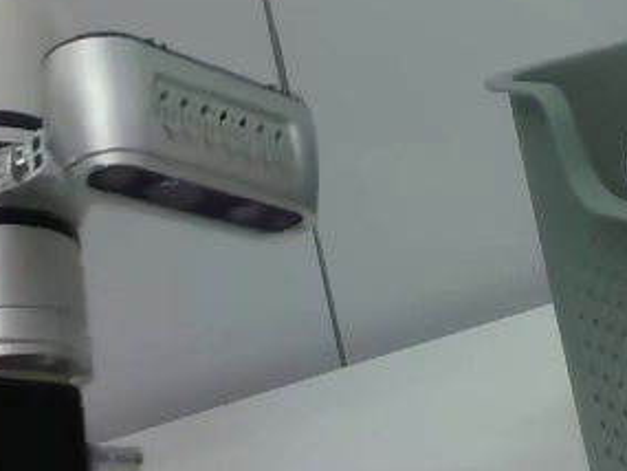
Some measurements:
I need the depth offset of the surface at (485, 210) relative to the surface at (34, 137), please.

44.1 centimeters

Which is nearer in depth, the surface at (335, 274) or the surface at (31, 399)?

The surface at (31, 399)

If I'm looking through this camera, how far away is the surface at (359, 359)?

90.3 centimeters

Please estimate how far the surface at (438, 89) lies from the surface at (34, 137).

46.1 centimeters

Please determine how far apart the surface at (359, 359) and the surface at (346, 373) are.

7.2 centimeters

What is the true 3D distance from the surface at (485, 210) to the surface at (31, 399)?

52.5 centimeters

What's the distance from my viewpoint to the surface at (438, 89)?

88.9 centimeters

